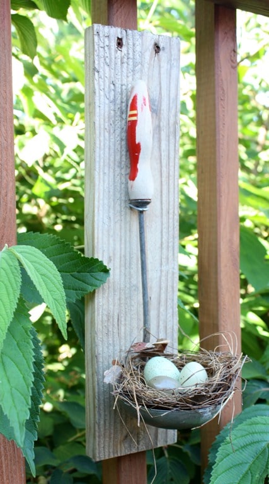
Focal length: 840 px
A gripper closing on the weathered wood board at pixel (x=123, y=223) needs an opening of about 9 cm.
In actual size, the bigger of the pale green egg at pixel (x=160, y=368) and the bird nest at pixel (x=176, y=399) is the bird nest.
Judging from the image, the green leaf at pixel (x=34, y=402) is about 13 cm long.
